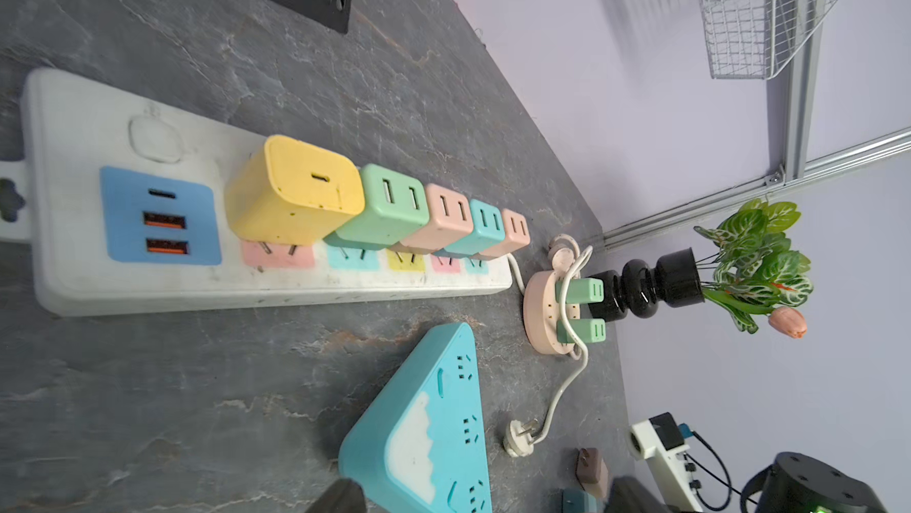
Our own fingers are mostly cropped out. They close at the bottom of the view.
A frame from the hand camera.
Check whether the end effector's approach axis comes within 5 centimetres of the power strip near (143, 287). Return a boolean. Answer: false
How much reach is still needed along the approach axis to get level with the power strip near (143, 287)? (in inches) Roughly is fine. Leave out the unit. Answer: 2
